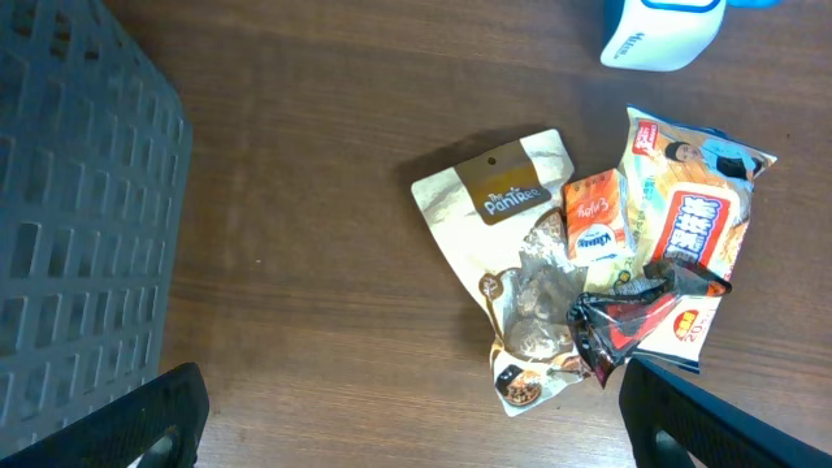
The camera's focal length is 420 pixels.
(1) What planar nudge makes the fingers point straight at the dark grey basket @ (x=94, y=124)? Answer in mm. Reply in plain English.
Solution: 193 mm to the left and 22 mm up, then it's aligned.
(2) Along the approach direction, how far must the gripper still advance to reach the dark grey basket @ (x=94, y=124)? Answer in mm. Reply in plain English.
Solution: I'd say 183 mm.
